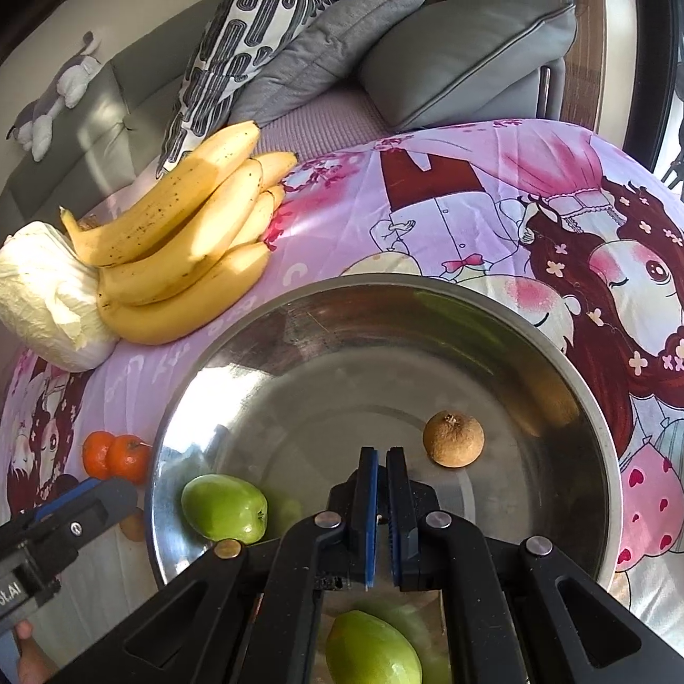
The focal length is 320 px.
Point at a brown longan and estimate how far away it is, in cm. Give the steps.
Position in the image: (453, 438)
Edge pixels: (422, 439), (484, 439)
Size in pixels = 484 - 422 = 62 px
True size ≈ 2.7 cm
Distance = focal length · true size / size in pixels = 320 · 2.7 / 62 = 13.9 cm
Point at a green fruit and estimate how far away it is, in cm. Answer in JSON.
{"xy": [224, 508], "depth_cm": 13.1}
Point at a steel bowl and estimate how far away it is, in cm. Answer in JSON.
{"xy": [245, 337], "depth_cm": 17.0}
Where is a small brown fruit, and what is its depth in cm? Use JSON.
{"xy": [135, 526], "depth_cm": 15.1}
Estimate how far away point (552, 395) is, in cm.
12.6
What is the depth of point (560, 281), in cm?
16.7
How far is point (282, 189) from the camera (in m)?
0.268
